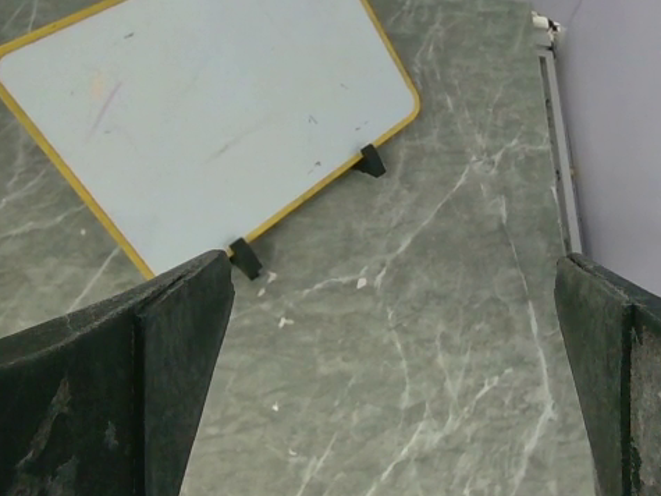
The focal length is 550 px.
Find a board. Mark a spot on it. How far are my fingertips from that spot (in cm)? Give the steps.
Where the fingertips would meet: at (402, 258), depth ≈ 14.9 cm
Board: at (206, 96), depth ≈ 44.0 cm
Ahead = object depth - fingertip depth = 44.0 - 14.9 = 29.1 cm
Right of the fingertips ≈ -16.4 cm
Down from the fingertips ≈ -9.7 cm
Total distance = sqrt(ahead^2 + right^2 + down^2) = sqrt(29.1^2 + (-16.4)^2 + (-9.7)^2) = 34.8 cm
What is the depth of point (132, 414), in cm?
9.4
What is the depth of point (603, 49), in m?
0.598
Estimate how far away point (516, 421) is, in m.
0.450
